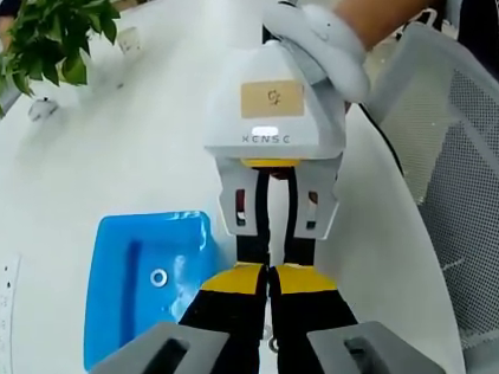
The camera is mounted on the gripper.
[request] Which way must the tan label move to reach the blue container seen at column 155, row 258, left or right?
[reply] Left
[request] The tan label is where the blue container seen at column 155, row 258 needs to go. Does it have to move closer to the camera or farther from the camera?
[reply] Closer
[request] is the tan label down or up from the blue container seen at column 155, row 258 in the frame
[reply] Up
